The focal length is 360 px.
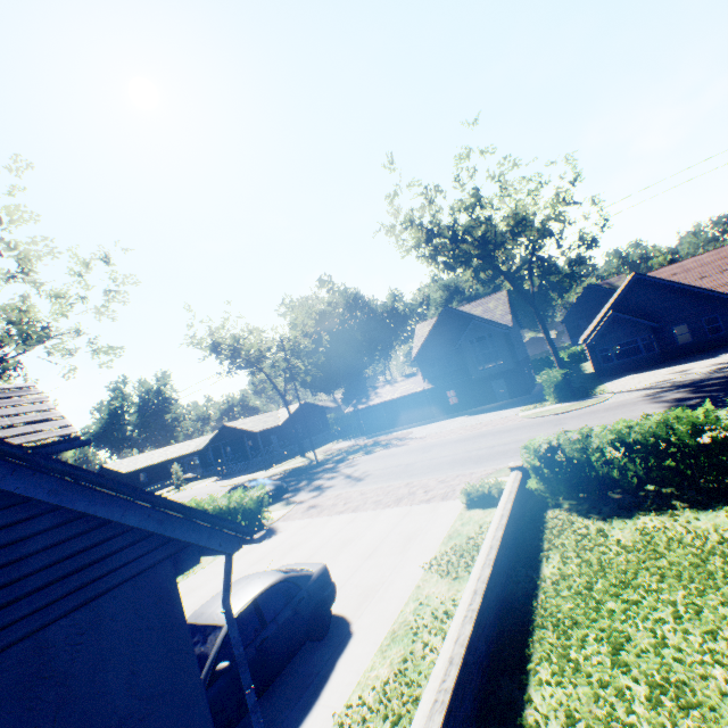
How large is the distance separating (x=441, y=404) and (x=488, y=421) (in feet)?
40.5

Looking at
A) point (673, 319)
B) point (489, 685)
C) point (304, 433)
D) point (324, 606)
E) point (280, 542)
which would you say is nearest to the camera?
point (489, 685)

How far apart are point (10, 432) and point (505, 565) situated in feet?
32.4

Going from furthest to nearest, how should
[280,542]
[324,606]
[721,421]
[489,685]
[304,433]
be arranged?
[304,433], [280,542], [721,421], [324,606], [489,685]

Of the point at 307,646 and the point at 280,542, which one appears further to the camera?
the point at 280,542

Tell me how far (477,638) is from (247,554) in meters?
11.4

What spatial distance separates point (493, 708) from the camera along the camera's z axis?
4992 mm

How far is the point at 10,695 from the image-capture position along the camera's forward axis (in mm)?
2977

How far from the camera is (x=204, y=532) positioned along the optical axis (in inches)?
169

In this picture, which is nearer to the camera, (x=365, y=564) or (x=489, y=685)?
(x=489, y=685)

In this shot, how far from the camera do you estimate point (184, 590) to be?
41.9 feet

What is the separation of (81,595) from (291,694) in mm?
4828

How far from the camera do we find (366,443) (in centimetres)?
3756

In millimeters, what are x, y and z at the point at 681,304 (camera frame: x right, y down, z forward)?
(25944, -4873, 29703)

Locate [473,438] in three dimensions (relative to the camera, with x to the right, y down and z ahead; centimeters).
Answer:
(699, 474, 2317)

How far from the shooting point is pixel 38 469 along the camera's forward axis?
3164mm

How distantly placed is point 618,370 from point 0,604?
37.5m

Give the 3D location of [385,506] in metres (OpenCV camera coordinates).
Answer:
(0.88, 5.94, 15.15)

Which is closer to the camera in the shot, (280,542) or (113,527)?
(113,527)

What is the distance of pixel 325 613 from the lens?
26.2 feet

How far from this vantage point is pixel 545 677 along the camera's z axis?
17.0 ft

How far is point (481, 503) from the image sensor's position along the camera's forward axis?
39.7ft

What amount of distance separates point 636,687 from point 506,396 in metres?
33.9
